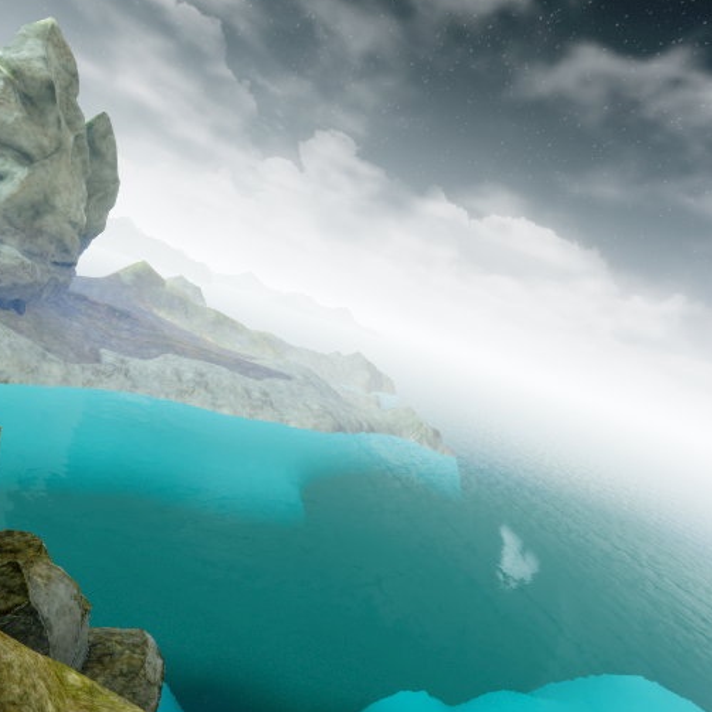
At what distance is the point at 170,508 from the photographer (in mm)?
35822

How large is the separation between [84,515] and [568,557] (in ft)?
215

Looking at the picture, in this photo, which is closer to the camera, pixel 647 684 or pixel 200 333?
pixel 647 684

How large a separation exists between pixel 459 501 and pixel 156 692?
166 ft

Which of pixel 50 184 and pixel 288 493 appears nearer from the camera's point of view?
pixel 288 493

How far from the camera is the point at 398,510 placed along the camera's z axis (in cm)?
5901

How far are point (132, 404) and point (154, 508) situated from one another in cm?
1168

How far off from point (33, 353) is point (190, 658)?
89.4 feet

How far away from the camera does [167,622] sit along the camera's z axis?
32.8 meters

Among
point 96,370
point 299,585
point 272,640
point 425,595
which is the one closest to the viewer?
point 272,640

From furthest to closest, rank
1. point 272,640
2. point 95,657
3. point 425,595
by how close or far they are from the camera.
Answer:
point 425,595 > point 272,640 > point 95,657

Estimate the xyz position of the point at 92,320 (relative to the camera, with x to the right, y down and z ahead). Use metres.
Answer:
(-29.57, -4.14, 51.44)

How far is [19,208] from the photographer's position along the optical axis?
43418 mm

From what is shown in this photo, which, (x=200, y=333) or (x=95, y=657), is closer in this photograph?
(x=95, y=657)

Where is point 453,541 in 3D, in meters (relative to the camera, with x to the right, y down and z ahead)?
(11.72, 21.88, 55.83)

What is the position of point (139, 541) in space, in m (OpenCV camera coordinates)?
(-15.68, 13.31, 34.51)

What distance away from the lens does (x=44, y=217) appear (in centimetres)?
4527

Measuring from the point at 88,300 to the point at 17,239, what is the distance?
13.5 m

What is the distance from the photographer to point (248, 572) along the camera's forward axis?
36.5 meters

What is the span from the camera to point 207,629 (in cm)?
3337

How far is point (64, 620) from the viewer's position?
440 inches

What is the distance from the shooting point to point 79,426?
36208 millimetres

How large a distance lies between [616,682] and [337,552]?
26.3 m
